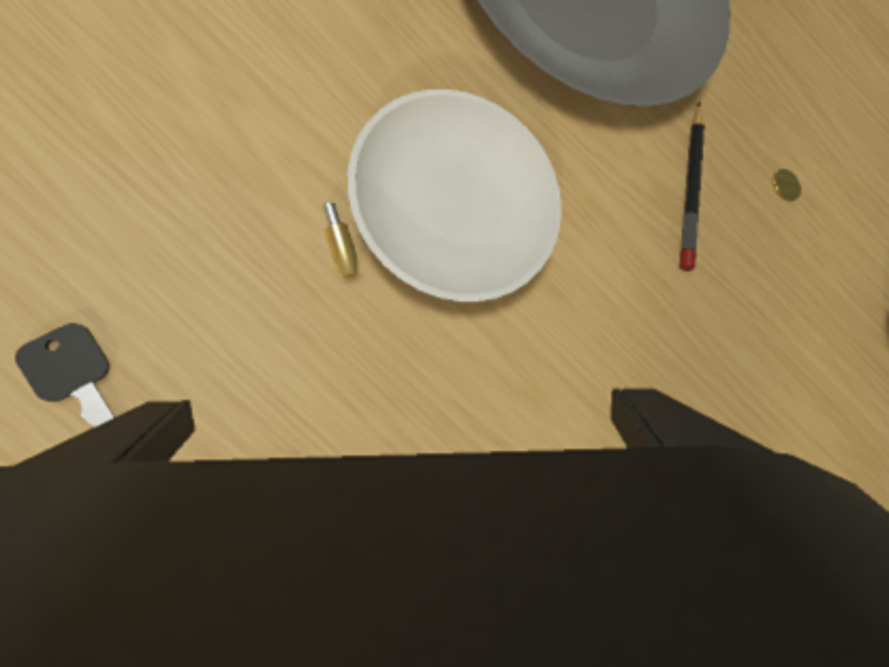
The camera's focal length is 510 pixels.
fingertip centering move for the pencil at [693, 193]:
146 millimetres to the right, then 26 millimetres up
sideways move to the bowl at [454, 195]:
13 millimetres to the right
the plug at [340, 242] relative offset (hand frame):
35 millimetres to the left, then 13 millimetres up, then 115 millimetres forward
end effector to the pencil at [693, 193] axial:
190 millimetres
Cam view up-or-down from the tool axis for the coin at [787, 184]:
up
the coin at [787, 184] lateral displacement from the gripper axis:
221 millimetres to the right
